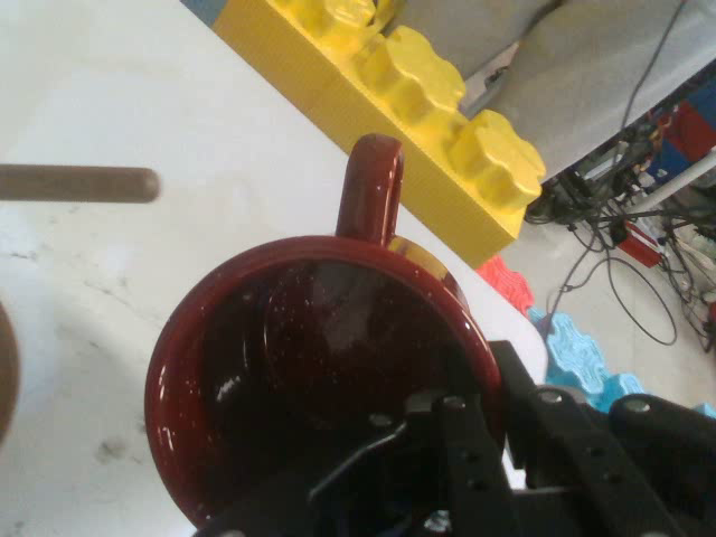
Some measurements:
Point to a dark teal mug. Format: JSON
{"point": null}

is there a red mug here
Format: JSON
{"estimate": true}

